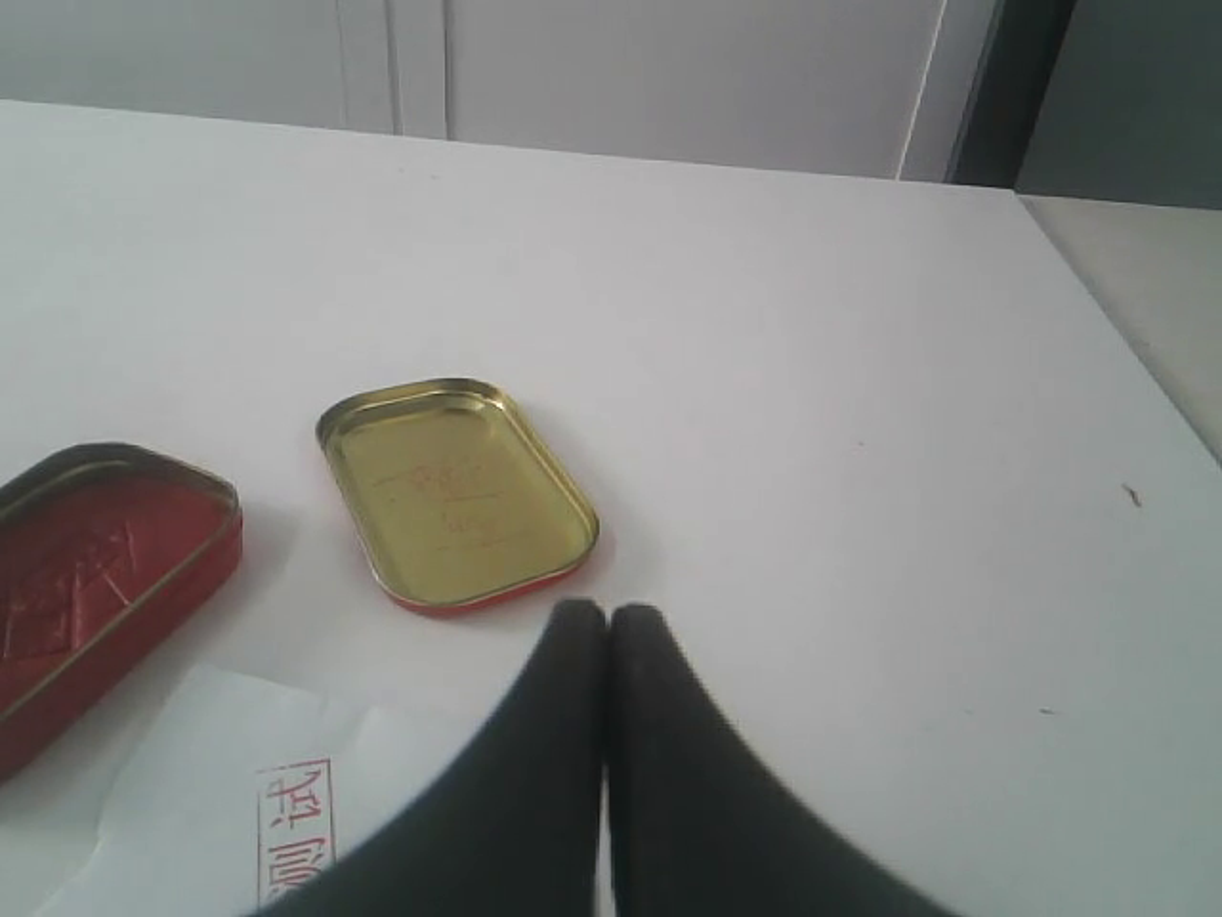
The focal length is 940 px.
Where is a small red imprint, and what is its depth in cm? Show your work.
Pixel: (293, 831)
Endpoints: (256, 831), (333, 831)
Size in the image = 333 - 256 = 77 px
True size: about 2.2 cm
Distance = focal length * true size / size in the image = 940 * 2.2 / 77 = 26.9 cm
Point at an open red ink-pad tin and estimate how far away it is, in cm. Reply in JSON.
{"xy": [96, 575], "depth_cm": 33.6}
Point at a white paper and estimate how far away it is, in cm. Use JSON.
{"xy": [193, 784], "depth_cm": 28.8}
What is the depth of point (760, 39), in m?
0.761
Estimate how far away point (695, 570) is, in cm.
37.3
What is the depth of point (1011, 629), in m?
0.355
